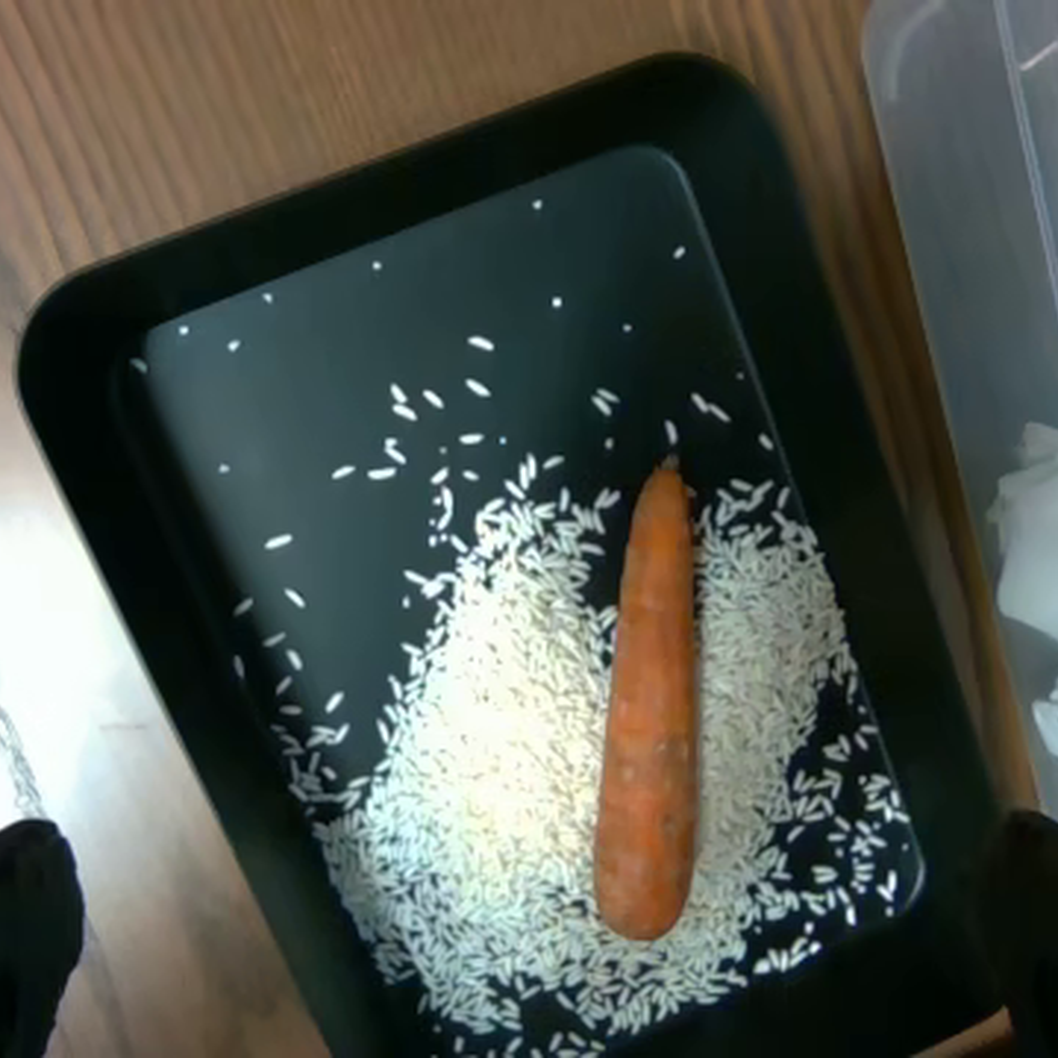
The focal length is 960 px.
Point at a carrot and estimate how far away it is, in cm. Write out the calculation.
Pixel: (650, 753)
Edges: (636, 939), (680, 476)
Size in pixels = sqrt((680 - 636)^2 + (939 - 476)^2) = 465 px
True size: about 12.8 cm
Depth = focal length * true size / size in pixels = 960 * 12.8 / 465 = 26.4 cm
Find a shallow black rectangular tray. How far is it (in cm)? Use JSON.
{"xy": [659, 127], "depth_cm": 25.5}
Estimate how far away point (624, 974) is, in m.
0.289
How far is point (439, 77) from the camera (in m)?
0.253
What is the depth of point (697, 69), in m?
0.227
